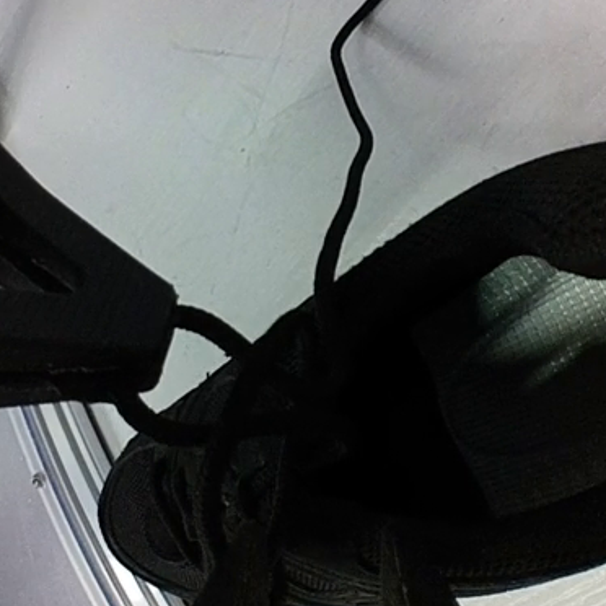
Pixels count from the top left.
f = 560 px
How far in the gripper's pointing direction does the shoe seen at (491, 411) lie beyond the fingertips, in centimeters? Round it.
Roughly 4 cm.

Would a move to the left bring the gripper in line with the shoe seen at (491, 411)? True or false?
False.

